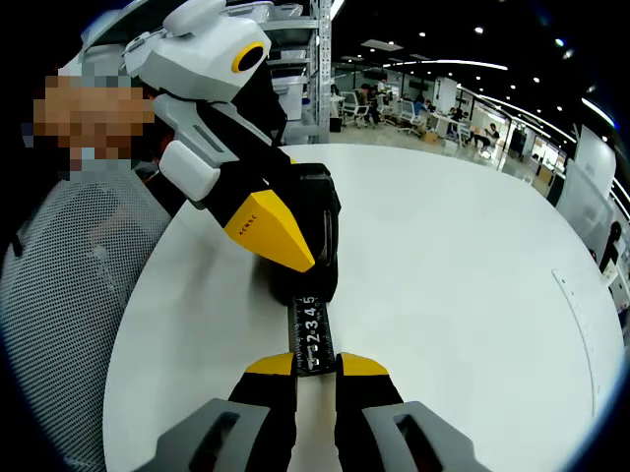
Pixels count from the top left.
Between the spot at pixel (397, 343) and the spot at pixel (404, 397), the object deeper in the scene is the spot at pixel (397, 343).
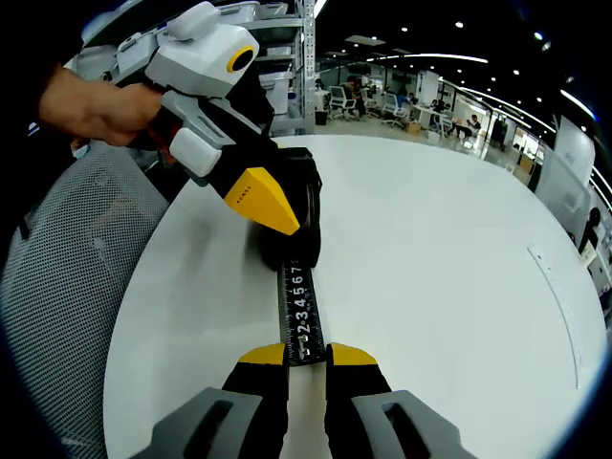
Between the spot at pixel (225, 371) and the spot at pixel (421, 285), the object deeper in the scene is the spot at pixel (421, 285).
